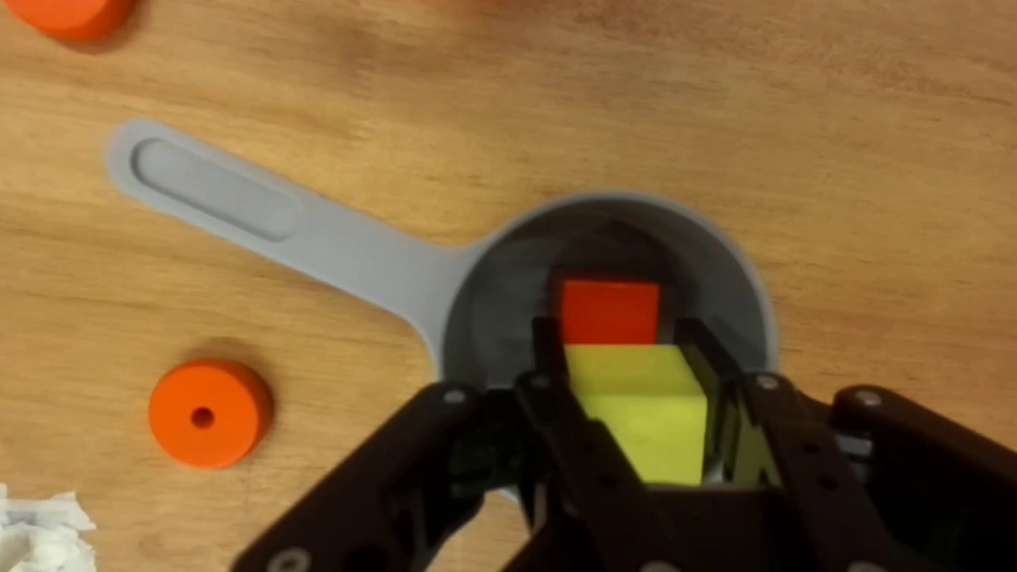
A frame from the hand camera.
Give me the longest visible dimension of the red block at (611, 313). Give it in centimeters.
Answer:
2.9
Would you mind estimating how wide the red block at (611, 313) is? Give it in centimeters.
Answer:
1.9
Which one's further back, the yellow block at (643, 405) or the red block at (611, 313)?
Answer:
red block
